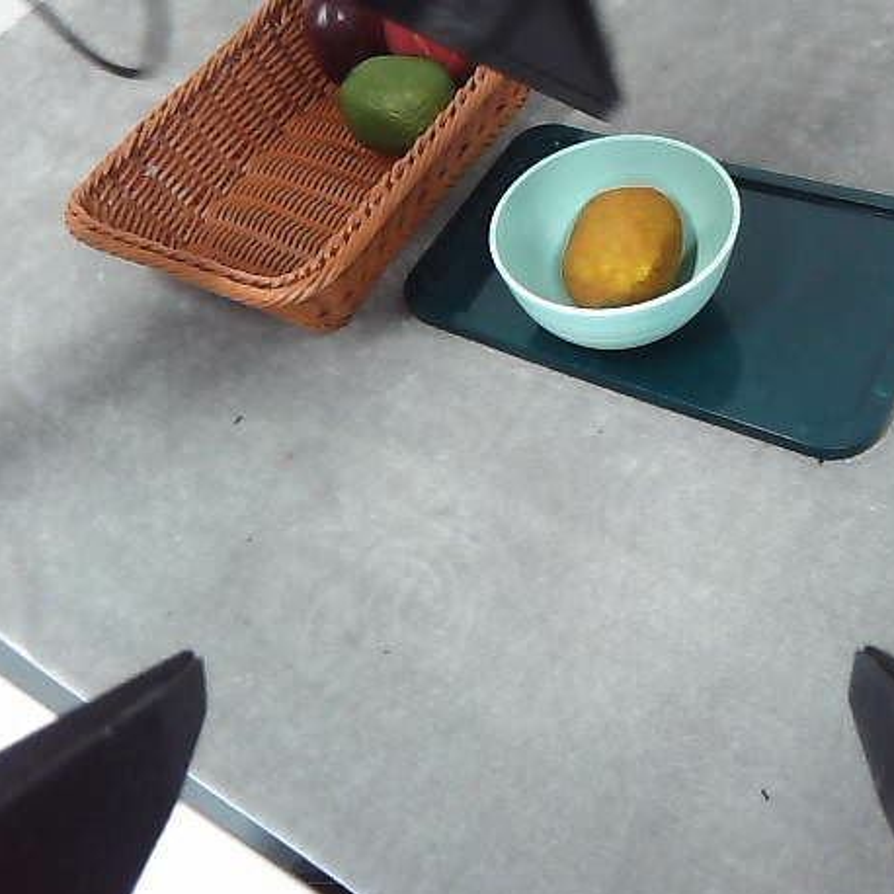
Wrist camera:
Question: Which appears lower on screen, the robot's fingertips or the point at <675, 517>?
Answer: the robot's fingertips

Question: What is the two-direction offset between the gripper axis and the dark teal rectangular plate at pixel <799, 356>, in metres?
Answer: right 0.132 metres and down 0.033 metres

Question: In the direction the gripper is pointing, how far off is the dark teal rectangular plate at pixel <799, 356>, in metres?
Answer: 0.313 metres

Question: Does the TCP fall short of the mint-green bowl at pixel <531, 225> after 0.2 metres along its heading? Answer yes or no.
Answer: yes

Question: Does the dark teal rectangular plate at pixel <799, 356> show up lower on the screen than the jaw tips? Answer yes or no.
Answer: no

